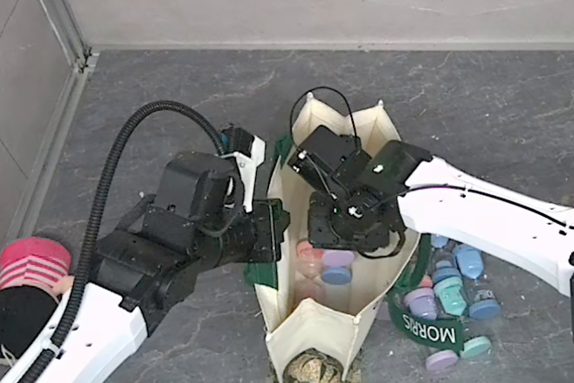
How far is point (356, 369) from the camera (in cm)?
85.2
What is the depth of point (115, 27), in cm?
123.1
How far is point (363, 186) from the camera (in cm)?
62.9
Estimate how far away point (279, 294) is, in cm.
72.1
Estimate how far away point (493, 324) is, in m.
0.897
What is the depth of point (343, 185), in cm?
68.1
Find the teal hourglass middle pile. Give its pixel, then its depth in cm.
(447, 288), 89.1 cm
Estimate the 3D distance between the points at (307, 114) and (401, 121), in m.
0.316
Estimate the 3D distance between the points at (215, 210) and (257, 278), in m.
0.143
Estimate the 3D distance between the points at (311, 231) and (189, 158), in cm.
23.4
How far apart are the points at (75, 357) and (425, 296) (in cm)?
51.7
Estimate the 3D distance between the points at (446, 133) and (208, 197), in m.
0.598
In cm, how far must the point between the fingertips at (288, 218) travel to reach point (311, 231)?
3.3
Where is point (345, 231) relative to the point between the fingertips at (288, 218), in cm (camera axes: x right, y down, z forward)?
7.1, 0.9, -3.8
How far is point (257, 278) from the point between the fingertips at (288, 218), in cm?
9.7
